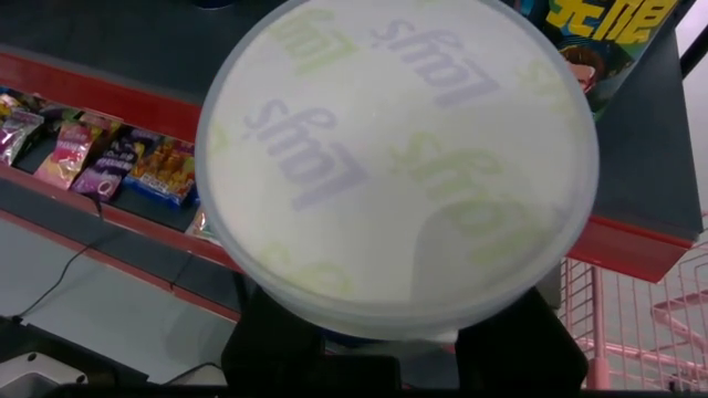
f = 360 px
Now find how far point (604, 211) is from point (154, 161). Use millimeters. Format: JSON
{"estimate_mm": 820}
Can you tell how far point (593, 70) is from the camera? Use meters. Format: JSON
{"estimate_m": 0.186}
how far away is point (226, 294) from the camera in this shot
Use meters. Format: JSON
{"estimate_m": 1.091}
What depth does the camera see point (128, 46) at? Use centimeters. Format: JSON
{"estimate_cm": 38.5}
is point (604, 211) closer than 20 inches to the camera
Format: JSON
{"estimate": true}
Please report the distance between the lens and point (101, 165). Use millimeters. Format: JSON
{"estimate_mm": 823}
